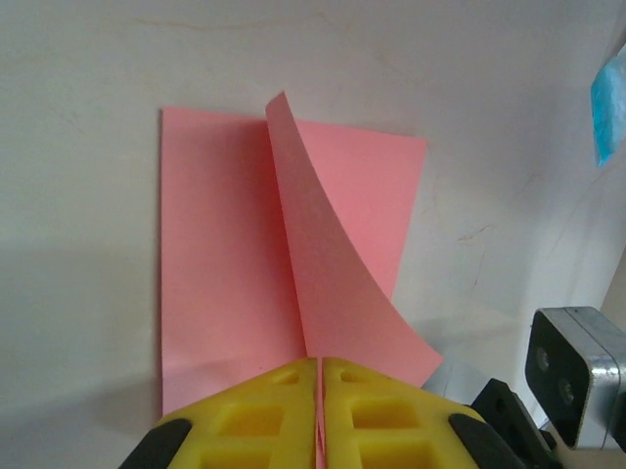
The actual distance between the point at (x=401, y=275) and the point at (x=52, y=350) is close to 12.9 cm.
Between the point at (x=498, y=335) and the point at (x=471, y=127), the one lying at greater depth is the point at (x=498, y=335).
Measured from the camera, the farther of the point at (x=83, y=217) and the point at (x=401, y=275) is the point at (x=401, y=275).
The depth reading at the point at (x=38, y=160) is 7.3 cm.
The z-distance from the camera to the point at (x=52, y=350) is 8.5 cm.
